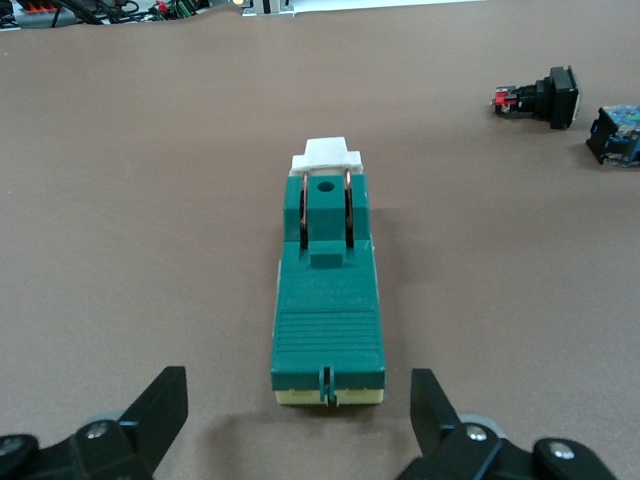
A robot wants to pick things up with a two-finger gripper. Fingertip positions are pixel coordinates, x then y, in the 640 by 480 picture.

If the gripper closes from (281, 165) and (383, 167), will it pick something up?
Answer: No

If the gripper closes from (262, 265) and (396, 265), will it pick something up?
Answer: Yes

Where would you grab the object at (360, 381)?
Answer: [[261, 267], [395, 264]]

